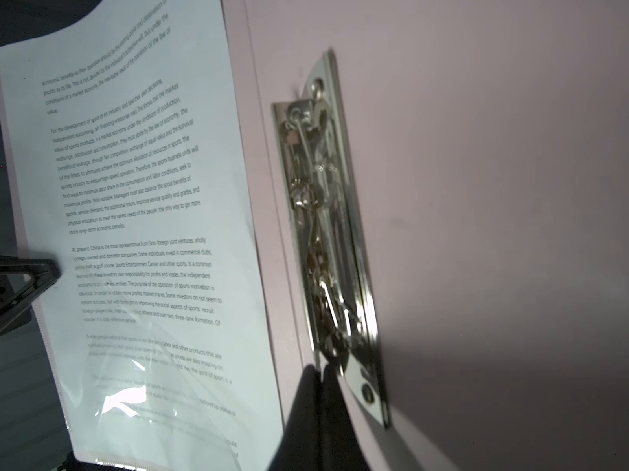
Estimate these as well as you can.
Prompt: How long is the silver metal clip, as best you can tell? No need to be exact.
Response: approx. 0.10 metres

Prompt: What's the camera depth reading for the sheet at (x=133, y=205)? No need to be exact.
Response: approx. 0.17 metres

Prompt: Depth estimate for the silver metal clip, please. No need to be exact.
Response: approx. 0.09 metres

